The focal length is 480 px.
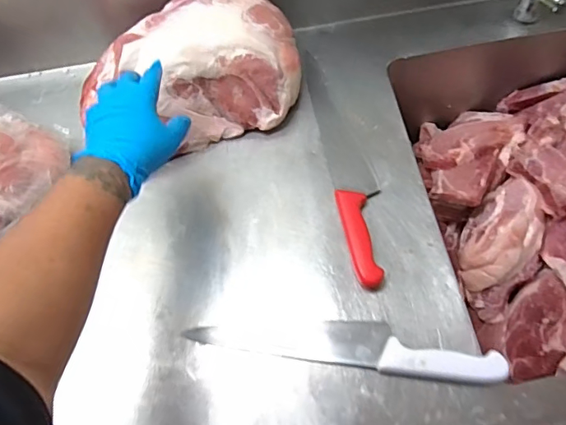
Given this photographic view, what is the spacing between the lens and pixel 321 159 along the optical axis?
69.0 centimetres

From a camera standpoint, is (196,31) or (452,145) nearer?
(196,31)

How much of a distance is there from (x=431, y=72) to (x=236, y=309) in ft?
1.765

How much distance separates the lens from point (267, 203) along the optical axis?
66.4 cm

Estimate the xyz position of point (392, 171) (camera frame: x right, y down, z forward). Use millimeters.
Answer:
(153, -57, 659)

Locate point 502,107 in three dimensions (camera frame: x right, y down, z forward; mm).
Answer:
(422, -202, 907)

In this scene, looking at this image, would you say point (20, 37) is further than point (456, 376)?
Yes

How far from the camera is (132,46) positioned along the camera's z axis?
2.209 ft

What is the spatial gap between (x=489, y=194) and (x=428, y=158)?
0.122 m

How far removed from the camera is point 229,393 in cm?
54.5

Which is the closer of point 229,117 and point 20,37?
point 229,117

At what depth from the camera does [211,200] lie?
2.233 feet

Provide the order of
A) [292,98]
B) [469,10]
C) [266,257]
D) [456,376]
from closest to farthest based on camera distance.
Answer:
[456,376] → [266,257] → [292,98] → [469,10]

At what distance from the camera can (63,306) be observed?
37.2 centimetres

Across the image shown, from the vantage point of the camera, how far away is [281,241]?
2.097 ft

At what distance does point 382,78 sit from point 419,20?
0.153 m

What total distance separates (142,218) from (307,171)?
24.0cm

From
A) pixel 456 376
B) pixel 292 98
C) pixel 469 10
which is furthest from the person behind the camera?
pixel 469 10

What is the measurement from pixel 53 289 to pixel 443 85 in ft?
2.424

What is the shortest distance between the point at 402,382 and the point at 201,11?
561 mm

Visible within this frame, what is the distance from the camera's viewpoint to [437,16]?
0.819 meters

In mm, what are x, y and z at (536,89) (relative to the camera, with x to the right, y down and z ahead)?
(468, -227, 868)

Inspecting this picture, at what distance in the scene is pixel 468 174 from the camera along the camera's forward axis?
0.804 metres
